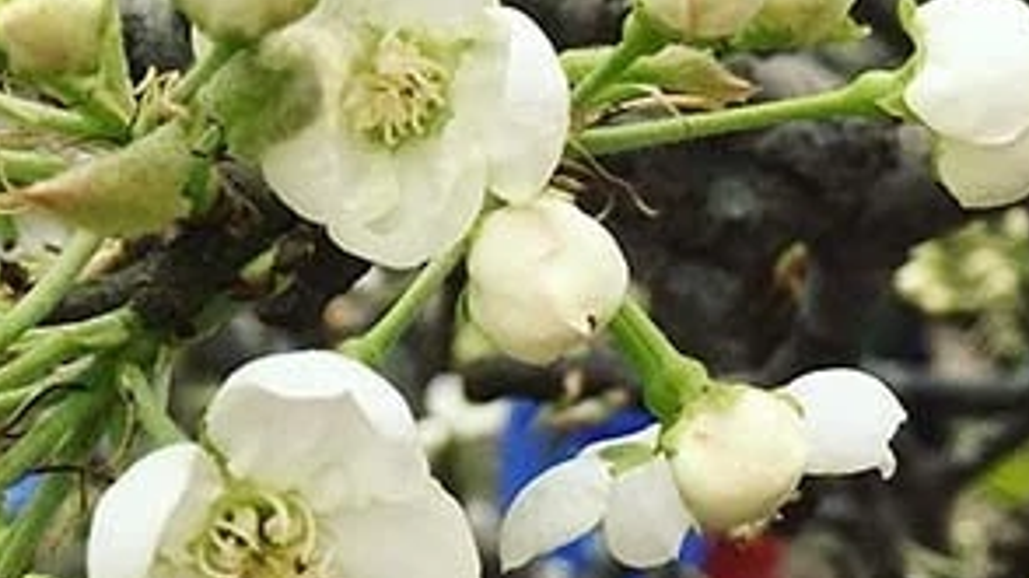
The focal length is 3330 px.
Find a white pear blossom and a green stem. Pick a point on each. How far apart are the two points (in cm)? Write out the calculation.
White pear blossom: pixel (285, 558), depth ≈ 27.1 cm
Green stem: pixel (740, 117), depth ≈ 27.8 cm
Difference in the image plane ≈ 5.2 cm
Depth difference = 27.8 − 27.1 = 0.7 cm
Total distance = √(difference in the image plane² + depth difference²) = √(5.2² + 0.7²) = 5.2 cm
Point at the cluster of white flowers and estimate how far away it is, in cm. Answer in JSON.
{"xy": [285, 96], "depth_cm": 26.1}
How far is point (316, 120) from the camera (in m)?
0.261
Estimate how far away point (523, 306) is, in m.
0.264
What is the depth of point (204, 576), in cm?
27.1
